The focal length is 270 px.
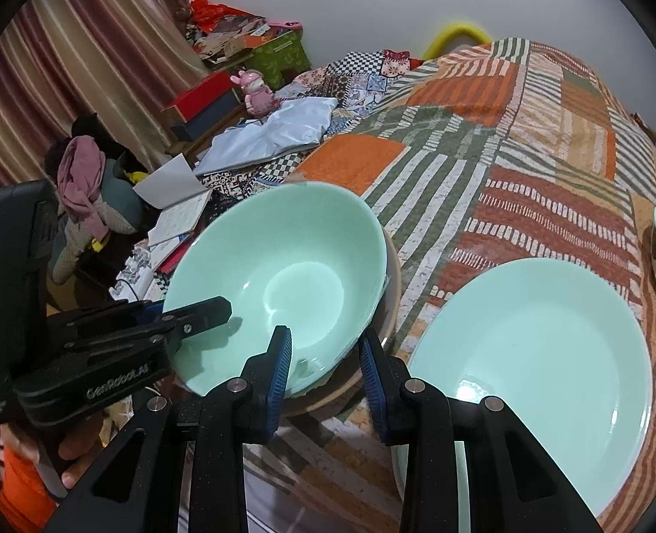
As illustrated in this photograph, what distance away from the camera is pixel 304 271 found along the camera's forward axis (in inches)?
6.80

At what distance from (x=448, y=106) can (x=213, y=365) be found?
42.3cm

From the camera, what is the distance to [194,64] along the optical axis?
3.602 ft

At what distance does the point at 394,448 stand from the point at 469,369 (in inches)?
2.40

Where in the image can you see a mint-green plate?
(545,365)

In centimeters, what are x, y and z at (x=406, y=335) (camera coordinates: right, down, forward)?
(5.2, 4.6, 16.8)

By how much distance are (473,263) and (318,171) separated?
0.668 feet

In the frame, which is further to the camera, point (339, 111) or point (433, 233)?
point (339, 111)

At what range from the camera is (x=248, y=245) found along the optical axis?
7.13 inches

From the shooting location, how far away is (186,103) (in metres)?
0.74

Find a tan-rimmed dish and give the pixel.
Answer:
[392, 282]

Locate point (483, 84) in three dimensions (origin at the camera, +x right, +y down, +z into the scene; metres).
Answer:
(0.268, -0.313, 0.321)

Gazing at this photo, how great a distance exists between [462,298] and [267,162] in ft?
1.97

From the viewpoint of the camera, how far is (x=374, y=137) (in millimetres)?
317

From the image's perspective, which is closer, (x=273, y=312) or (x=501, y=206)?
(x=273, y=312)

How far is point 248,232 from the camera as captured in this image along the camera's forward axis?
17.9 cm

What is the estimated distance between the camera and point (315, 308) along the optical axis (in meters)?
0.16

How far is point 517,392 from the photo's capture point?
113 mm

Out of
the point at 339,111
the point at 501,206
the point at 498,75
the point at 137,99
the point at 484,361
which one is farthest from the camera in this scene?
the point at 137,99
